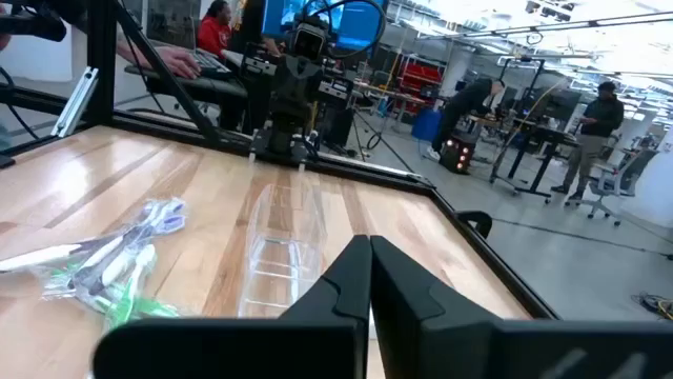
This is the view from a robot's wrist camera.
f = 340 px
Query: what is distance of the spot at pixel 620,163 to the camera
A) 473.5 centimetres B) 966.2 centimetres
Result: A) 473.5 centimetres
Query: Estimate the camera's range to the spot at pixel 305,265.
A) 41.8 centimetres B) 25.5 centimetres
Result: A) 41.8 centimetres
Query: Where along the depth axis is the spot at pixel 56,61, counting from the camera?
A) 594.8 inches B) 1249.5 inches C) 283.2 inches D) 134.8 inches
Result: D) 134.8 inches
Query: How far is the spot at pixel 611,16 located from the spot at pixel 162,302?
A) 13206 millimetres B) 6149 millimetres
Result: B) 6149 millimetres
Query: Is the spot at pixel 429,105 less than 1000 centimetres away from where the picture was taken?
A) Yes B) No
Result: A) Yes
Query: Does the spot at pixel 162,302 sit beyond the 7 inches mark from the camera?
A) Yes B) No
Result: A) Yes
